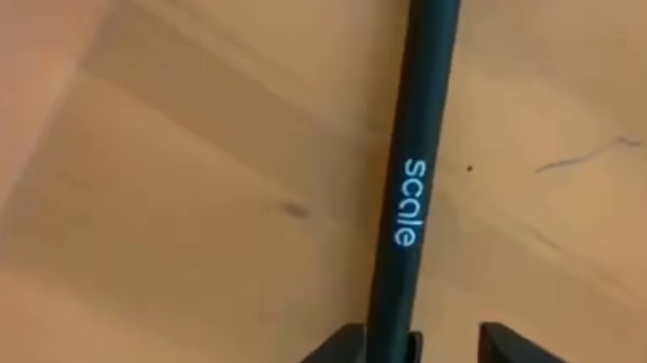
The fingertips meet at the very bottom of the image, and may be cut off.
how much to move the arm left or right and up or down so it lines up with the black pen located at [409, 199]
3 mm left and 25 mm up to line up with the black pen located at [409, 199].
What's the camera depth reading for the black pen located at [409, 199]?
About 117 mm from the camera.
